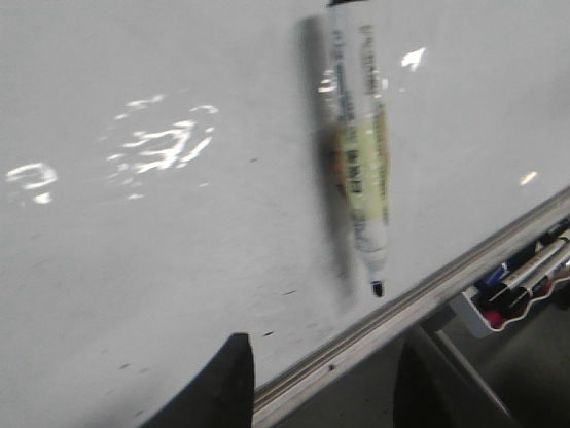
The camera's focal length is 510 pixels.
where's the marker seen at (362, 118) from the tool tip, lateral vertical and depth
Answer in centimeters. A rough figure will do. Count right and up and forward as positive. [1, 4, 11]
